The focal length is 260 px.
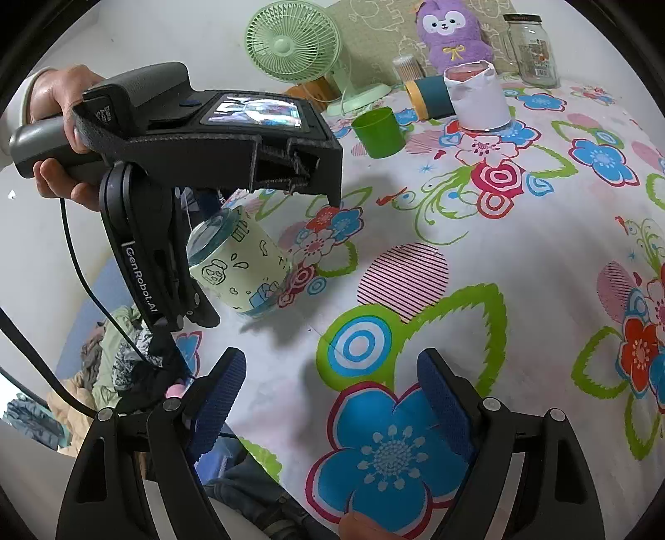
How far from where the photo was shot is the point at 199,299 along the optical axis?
0.154 m

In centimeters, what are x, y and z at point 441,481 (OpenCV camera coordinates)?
(4.8, 8.5, 7.9)

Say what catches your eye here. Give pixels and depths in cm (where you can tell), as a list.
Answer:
- paper-wrapped glass [477,96]
- glass jar [531,50]
- purple plush [452,33]
- green fan [295,45]
- green plastic cup [378,133]: 23.9 cm
- table [519,258]: 12.0 cm

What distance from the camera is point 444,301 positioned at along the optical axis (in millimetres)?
133

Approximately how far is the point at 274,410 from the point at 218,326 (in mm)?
116

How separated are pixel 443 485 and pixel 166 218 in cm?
17.0

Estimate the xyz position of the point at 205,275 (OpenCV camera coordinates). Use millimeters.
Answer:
(-91, -6, 170)

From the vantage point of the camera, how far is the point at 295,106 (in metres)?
0.118

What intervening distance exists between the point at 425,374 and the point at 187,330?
25.3cm

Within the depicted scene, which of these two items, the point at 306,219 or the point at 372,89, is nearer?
the point at 306,219

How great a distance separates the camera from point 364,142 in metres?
0.261

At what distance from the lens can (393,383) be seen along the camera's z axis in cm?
12.0

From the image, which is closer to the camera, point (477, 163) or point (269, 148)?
point (269, 148)

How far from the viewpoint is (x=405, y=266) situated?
0.161 metres

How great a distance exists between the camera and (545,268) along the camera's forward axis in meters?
0.107

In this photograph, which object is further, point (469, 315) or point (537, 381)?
point (469, 315)

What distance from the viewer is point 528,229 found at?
0.125 metres

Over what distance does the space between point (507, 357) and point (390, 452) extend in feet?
0.232
